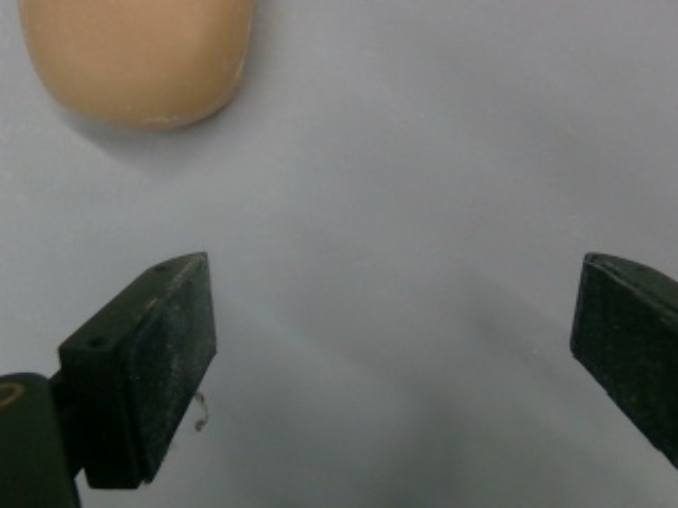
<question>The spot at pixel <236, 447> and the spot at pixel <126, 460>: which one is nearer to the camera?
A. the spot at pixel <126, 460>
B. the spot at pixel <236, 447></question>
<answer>A</answer>
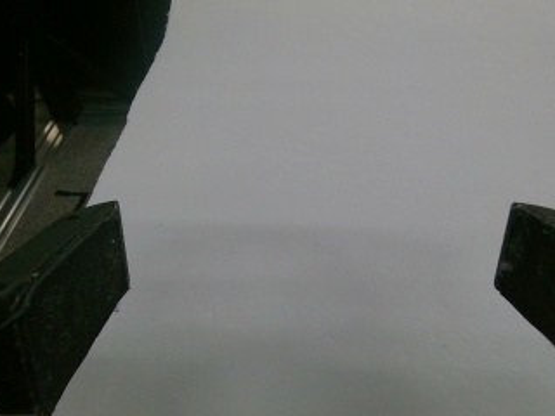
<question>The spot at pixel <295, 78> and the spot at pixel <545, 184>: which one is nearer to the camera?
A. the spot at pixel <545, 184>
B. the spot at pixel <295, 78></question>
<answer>A</answer>
